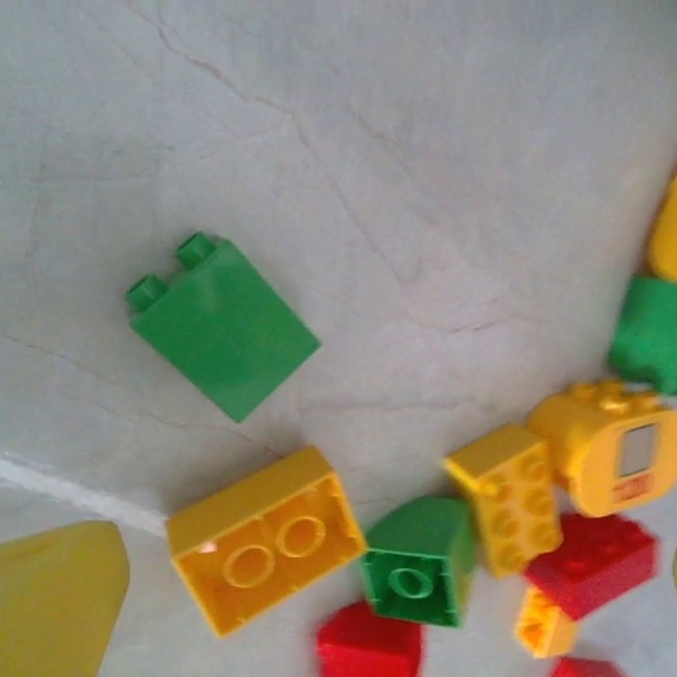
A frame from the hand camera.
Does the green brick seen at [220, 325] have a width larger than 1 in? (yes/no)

Yes.

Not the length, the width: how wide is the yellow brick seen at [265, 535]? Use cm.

About 4.7 cm across.

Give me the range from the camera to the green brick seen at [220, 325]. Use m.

Approximately 0.139 m.

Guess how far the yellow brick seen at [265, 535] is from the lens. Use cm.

It's 15.4 cm away.

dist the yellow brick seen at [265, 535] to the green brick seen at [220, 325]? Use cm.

About 6.1 cm.

